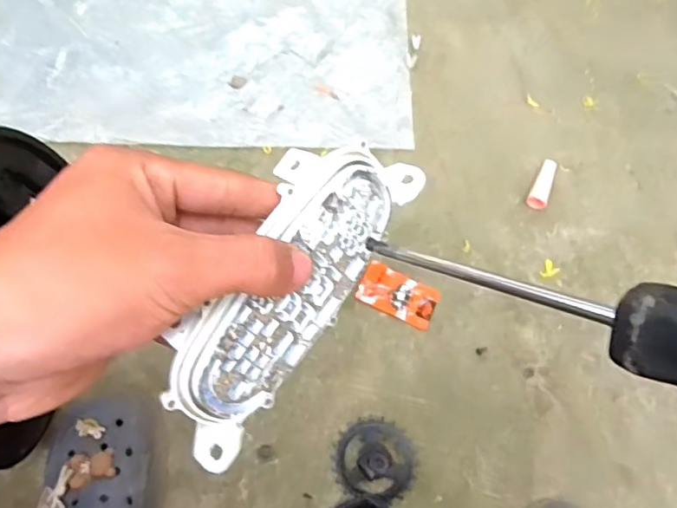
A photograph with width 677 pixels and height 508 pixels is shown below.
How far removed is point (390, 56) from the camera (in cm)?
76.7

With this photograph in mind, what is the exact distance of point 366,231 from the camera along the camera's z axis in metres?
0.234

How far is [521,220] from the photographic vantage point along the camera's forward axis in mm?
682

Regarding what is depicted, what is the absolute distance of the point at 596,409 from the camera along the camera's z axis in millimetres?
604

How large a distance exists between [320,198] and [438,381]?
1.466 feet

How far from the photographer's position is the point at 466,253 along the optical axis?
0.665 m

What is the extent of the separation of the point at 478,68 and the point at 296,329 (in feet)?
2.122

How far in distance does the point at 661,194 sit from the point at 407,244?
32.4 cm

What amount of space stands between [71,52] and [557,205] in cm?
68.3

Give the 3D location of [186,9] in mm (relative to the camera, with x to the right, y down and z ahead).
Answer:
(-221, -356, 784)

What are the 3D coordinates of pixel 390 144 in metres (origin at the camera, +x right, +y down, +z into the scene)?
(0.066, -0.141, 0.712)

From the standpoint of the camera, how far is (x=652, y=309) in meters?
0.151

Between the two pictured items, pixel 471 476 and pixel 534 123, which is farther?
pixel 534 123

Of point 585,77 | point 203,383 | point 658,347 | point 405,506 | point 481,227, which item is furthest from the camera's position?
point 585,77

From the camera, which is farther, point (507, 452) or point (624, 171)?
point (624, 171)

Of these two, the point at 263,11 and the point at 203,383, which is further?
the point at 263,11

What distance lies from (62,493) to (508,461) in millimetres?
445

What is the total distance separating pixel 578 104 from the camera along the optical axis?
744mm

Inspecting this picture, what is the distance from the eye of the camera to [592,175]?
70.9 cm

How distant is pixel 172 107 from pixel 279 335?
23.25 inches

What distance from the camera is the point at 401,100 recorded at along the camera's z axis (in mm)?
741

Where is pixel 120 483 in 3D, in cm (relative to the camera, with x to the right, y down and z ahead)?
(-20.6, 21.6, 50.4)

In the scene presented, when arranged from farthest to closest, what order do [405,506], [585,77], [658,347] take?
1. [585,77]
2. [405,506]
3. [658,347]
